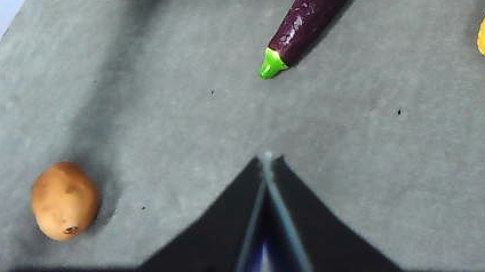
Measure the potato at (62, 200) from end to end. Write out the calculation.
Real span ≈ 7.7 cm
Edges: (38, 176), (88, 226)
Apparent span = √((88 - 38)² + (226 - 176)²) = 71 px
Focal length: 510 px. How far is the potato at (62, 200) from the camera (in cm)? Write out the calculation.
Depth = focal length × real span / apparent span = 510 × 7.7 / 71 = 55.3 cm
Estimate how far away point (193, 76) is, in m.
0.582
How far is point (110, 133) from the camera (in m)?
0.612
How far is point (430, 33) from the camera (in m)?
0.440
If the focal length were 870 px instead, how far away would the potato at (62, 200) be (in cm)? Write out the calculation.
Depth = focal length × real span / apparent span = 870 × 7.7 / 71 = 94.4 cm
